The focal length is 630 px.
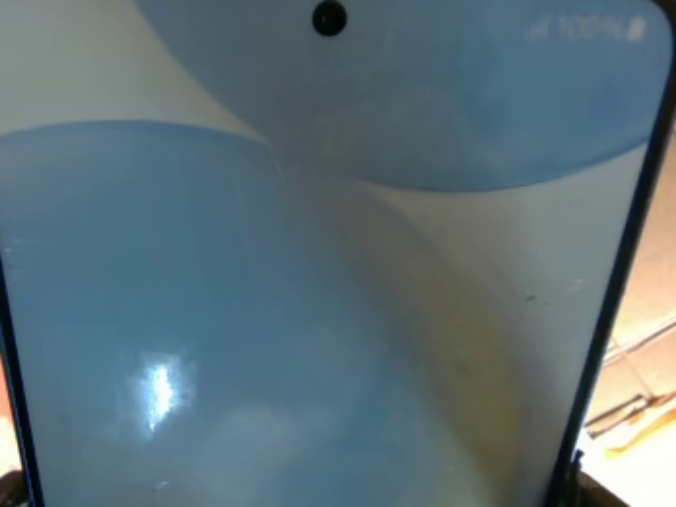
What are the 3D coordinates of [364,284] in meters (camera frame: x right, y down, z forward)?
(0.003, 0.004, 0.075)

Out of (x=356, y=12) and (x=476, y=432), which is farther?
(x=476, y=432)

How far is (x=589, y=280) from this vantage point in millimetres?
77

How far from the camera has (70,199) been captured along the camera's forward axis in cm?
6.8

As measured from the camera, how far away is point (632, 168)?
0.239 feet

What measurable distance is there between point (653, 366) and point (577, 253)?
987 mm

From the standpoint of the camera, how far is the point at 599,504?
3.22 inches

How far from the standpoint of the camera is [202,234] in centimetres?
7.1

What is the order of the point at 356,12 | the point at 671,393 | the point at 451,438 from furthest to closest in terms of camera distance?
the point at 671,393
the point at 451,438
the point at 356,12

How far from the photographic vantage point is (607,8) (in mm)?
66

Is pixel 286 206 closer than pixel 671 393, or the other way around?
pixel 286 206

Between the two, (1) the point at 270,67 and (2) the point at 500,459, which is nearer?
(1) the point at 270,67

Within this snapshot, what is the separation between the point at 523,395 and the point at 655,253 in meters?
0.921

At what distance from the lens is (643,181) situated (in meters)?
0.073

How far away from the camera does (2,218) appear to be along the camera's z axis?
0.069 m

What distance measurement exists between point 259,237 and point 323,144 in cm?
1.3

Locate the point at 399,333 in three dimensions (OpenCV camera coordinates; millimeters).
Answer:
(7, 10, 78)

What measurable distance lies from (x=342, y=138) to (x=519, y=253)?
25 mm

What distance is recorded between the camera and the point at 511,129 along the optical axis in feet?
0.229

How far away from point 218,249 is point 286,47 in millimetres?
23

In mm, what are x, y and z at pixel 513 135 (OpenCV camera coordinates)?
(18, -13, 70)

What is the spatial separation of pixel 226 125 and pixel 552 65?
1.34 inches

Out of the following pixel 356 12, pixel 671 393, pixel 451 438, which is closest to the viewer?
pixel 356 12
